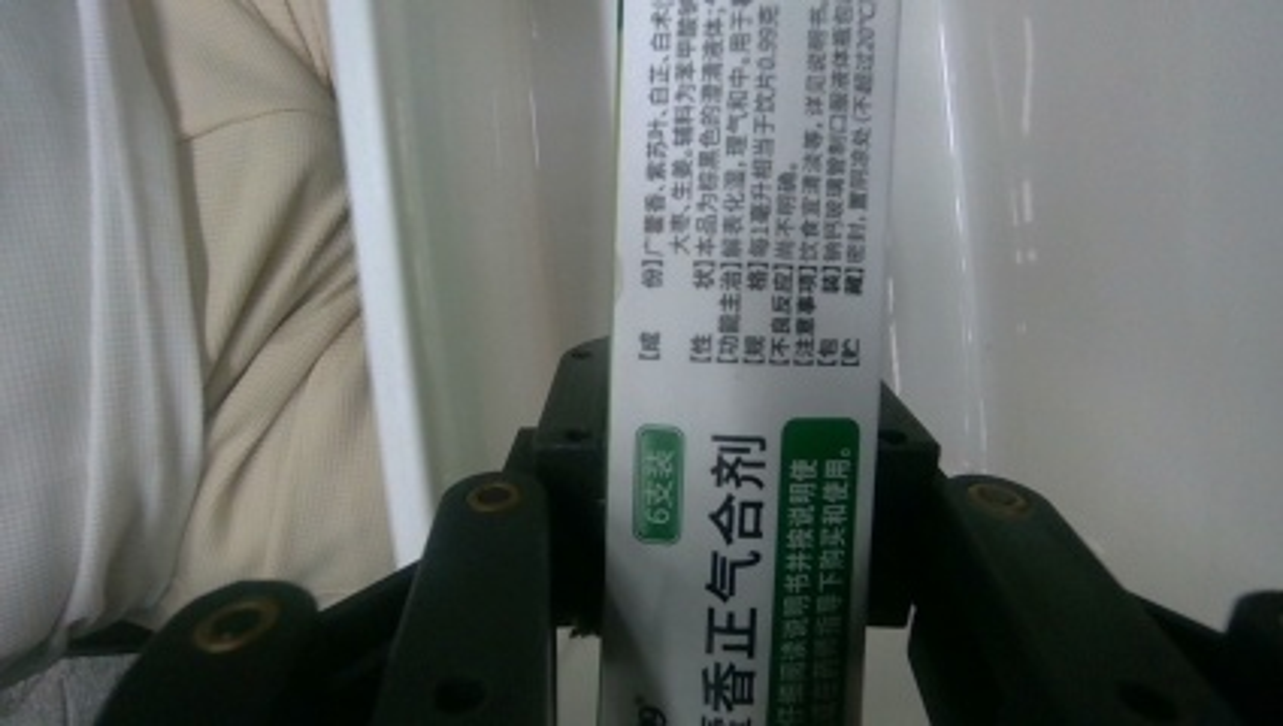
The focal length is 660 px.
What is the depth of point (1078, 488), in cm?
24.3
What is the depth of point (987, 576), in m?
0.063
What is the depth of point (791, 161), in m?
0.069
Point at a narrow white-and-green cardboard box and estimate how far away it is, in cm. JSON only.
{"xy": [754, 77], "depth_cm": 6.8}
